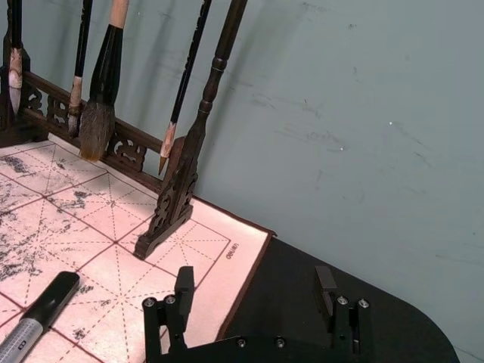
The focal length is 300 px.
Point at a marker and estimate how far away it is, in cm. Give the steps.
Pixel: (34, 323)
Edge pixels: (28, 309), (49, 327)
Size in the image = sqrt((49 - 28)^2 + (327 - 309)^2) = 28 px
Physical size: about 1.9 cm
Distance = focal length * physical size / size in the image = 300 * 1.9 / 28 = 20.4 cm
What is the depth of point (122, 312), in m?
0.25
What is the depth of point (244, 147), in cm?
40.3
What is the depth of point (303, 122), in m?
0.37
